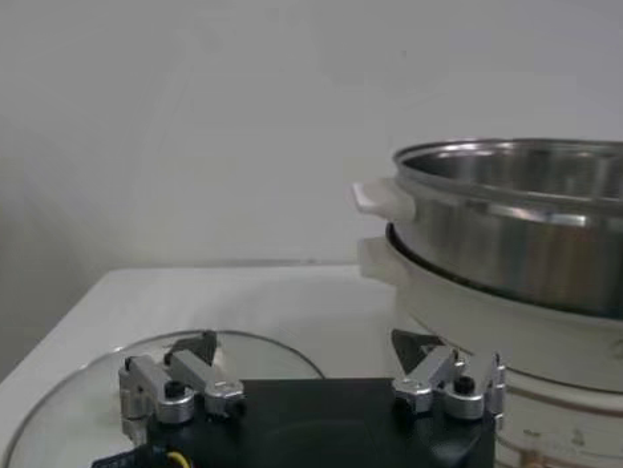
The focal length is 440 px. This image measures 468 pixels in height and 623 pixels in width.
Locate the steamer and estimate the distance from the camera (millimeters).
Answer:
(558, 239), 268 millimeters

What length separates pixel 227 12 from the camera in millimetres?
599

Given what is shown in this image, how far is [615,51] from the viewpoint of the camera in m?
0.65

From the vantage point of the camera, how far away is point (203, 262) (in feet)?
2.37

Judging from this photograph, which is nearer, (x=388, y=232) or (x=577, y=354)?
(x=577, y=354)

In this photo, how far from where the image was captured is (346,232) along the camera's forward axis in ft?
2.35

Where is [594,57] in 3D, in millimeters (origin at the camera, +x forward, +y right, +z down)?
(646, 403, -251)

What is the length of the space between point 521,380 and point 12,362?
0.85 metres

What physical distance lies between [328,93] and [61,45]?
392 millimetres

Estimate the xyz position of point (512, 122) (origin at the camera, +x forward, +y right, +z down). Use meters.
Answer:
(0.671, 0.299, -0.166)

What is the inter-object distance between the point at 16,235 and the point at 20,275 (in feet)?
0.24

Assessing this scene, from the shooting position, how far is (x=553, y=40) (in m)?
0.64

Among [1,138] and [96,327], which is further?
[1,138]

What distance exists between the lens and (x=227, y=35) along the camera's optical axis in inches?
23.97

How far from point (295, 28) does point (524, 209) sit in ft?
1.51

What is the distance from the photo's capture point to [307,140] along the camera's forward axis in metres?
0.66

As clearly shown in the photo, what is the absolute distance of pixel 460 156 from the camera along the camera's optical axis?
19.28 inches

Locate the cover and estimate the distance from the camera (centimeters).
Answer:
(80, 399), 40.8 centimeters

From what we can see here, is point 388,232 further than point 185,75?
No
